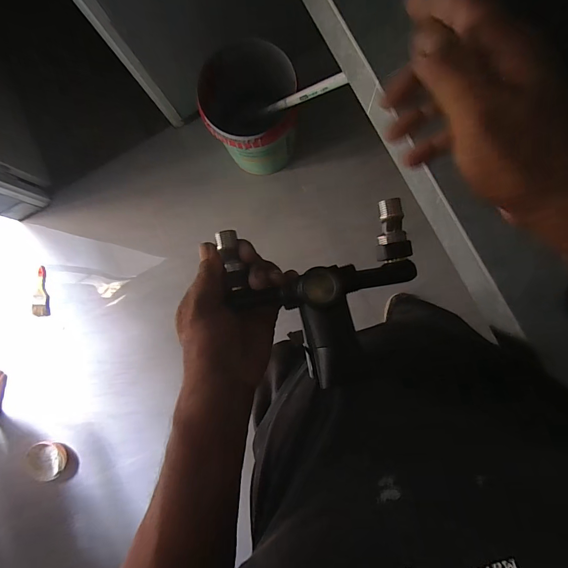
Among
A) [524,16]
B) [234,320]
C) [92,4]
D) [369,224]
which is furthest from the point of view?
[369,224]

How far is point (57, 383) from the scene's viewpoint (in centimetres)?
139.6

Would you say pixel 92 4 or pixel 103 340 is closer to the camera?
pixel 92 4

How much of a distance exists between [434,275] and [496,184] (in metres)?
1.195

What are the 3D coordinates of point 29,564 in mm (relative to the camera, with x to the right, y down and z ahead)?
(-1136, 1254, 1526)

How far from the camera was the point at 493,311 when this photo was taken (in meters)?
0.557

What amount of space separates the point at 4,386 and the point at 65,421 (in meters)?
0.305

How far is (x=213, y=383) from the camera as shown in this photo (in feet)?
0.929

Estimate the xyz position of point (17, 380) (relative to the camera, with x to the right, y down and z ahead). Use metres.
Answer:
(-1.096, 0.398, 1.404)

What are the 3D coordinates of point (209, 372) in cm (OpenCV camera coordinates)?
(-6.1, 7.3, 28.1)

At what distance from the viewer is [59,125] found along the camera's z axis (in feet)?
4.564

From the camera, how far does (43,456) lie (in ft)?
4.377

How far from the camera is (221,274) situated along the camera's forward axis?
0.302 m

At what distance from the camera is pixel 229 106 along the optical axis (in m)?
1.146

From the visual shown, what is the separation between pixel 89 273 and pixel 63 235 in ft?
0.674

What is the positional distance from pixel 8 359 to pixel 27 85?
1080 mm

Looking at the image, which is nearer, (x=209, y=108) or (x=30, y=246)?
(x=209, y=108)

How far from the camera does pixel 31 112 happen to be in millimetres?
1347

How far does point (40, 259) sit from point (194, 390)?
4.848 feet

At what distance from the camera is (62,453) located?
4.424 ft

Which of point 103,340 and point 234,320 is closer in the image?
point 234,320

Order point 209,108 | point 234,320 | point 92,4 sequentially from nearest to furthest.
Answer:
point 234,320 → point 92,4 → point 209,108

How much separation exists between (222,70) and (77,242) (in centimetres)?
98.7
